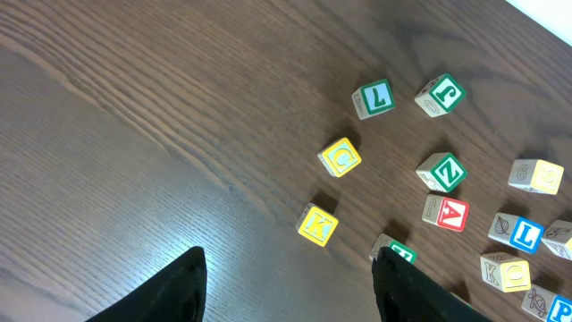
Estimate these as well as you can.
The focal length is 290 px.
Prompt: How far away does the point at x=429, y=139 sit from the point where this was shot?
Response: 31.9 centimetres or so.

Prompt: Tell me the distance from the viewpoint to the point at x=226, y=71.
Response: Looks like 30.8 centimetres.

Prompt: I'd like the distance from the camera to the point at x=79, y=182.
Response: It's roughly 29.8 centimetres from the lens.

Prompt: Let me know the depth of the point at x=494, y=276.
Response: Close to 29.9 centimetres.

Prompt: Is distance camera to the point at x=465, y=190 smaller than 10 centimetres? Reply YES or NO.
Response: NO

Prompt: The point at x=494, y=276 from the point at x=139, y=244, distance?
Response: 37.1 centimetres or so.

